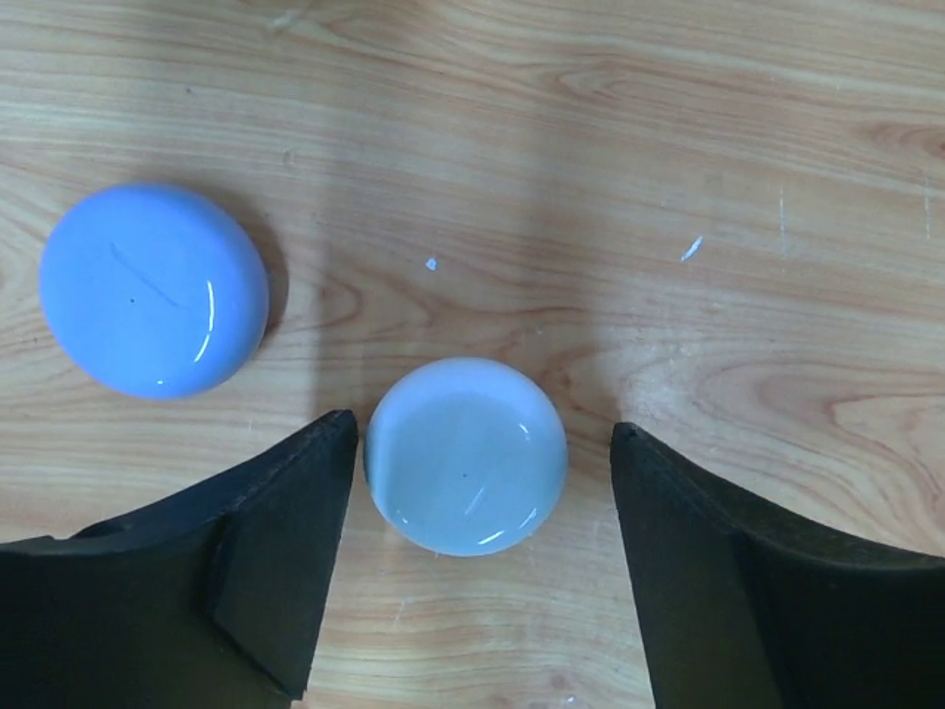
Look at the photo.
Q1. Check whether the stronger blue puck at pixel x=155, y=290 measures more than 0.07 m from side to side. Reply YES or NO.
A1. NO

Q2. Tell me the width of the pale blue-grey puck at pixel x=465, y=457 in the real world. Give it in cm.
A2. 4.8 cm

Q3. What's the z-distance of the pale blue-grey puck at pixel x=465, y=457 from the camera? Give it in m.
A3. 0.132 m

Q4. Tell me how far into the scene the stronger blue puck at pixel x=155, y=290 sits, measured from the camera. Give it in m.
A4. 0.124 m

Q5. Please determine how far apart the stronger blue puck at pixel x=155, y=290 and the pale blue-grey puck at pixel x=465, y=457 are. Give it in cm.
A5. 7.7 cm

